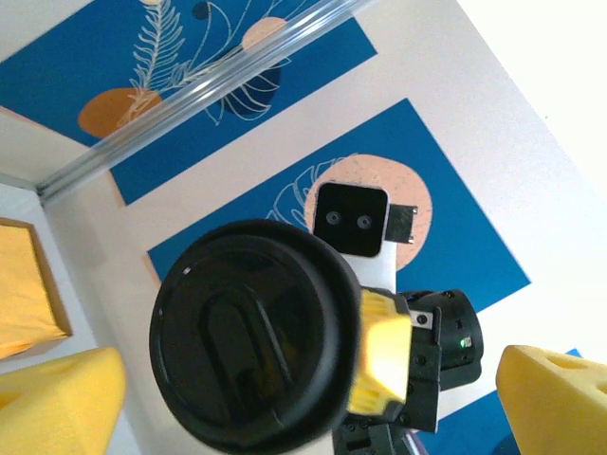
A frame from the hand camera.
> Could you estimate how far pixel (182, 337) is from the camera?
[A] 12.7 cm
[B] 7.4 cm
A
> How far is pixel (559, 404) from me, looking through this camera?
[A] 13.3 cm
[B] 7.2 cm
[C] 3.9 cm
B
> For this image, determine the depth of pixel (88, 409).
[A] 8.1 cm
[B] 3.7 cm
A
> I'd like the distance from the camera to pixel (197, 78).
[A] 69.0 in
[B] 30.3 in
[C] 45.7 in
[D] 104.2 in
B
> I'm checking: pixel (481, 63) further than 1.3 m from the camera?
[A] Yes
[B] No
B
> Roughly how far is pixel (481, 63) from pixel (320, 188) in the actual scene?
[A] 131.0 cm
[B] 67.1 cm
B
